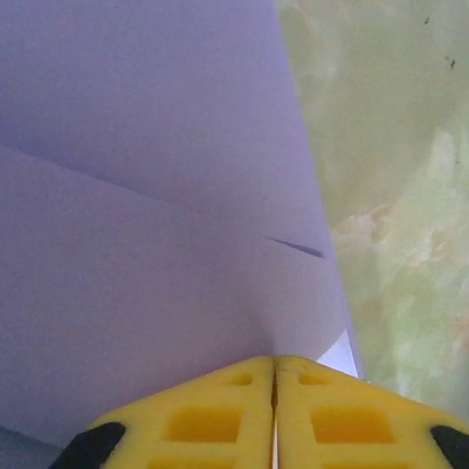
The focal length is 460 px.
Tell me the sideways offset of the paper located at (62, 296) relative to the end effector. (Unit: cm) left: 3.0 cm
